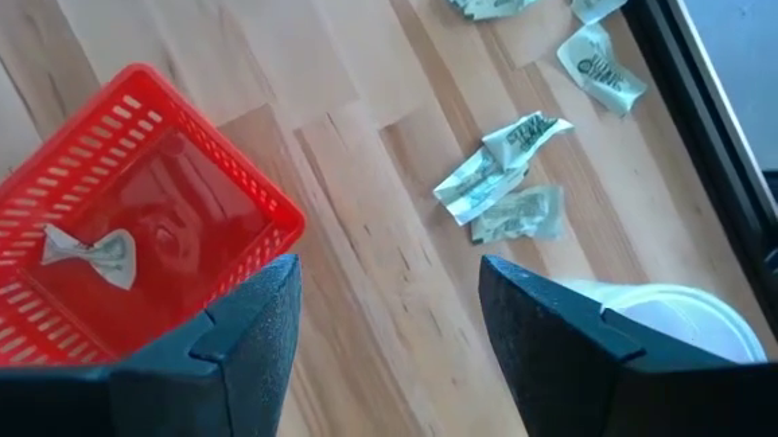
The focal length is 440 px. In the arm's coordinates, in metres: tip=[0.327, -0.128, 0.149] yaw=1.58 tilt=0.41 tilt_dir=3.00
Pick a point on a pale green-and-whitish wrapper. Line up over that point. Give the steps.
Pale green-and-whitish wrapper: pixel (603, 78)
Going straight down, the gripper lands at: (355, 238)
Offset right in the image ≈ 0.162 m
Offset up in the image ≈ 0.104 m
Image right, in the arm's axes = (cos(yaw), sin(yaw)) = (cos(1.58), sin(1.58)) = (-0.009, 1.000)
Image up, in the arm's axes = (-sin(yaw), cos(yaw)) = (-1.000, -0.009)
Move = offset right × image right + offset up × image up = 0.162 × (-0.009, 1.000) + 0.104 × (-1.000, -0.009) = (-0.105, 0.161) m
Goal = tip + move = (0.327, -0.128) + (-0.105, 0.161) = (0.222, 0.033) m
Distance to move = √((-0.105)² + 0.161²) = 0.192 m
Lined up before the move (within 0.02 m)? 0.192 ≥ 0.02, so no
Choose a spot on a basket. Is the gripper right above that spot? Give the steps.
Basket: pixel (139, 170)
Going straight down, the gripper lands at: (355, 238)
Offset right in the image ≈ -0.128 m
Offset up in the image ≈ 0.040 m
Image right, in the arm's axes = (cos(yaw), sin(yaw)) = (cos(1.58), sin(1.58)) = (-0.009, 1.000)
Image up, in the arm's axes = (-sin(yaw), cos(yaw)) = (-1.000, -0.009)
Move = offset right × image right + offset up × image up = -0.128 × (-0.009, 1.000) + 0.040 × (-1.000, -0.009) = (-0.039, -0.128) m
Goal = tip + move = (0.327, -0.128) + (-0.039, -0.128) = (0.288, -0.256) m
Distance to move = √((-0.039)² + (-0.128)²) = 0.134 m
Lined up (within 0.02 m)? 0.134 ≥ 0.02, so no
